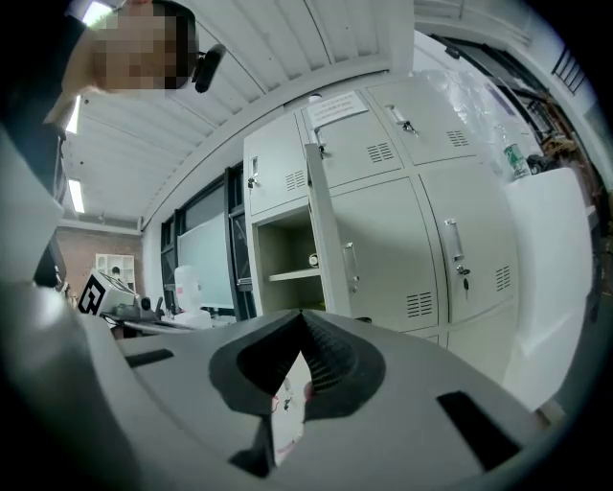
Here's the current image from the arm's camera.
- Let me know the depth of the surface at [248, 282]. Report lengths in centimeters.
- 142.9 centimeters
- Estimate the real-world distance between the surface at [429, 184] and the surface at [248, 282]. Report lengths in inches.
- 61.9 inches
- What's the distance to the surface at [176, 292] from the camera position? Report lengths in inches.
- 44.0 inches
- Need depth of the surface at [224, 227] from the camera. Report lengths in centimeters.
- 174.7 centimeters
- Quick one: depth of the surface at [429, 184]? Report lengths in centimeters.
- 31.3 centimeters
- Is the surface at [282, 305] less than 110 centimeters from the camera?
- yes
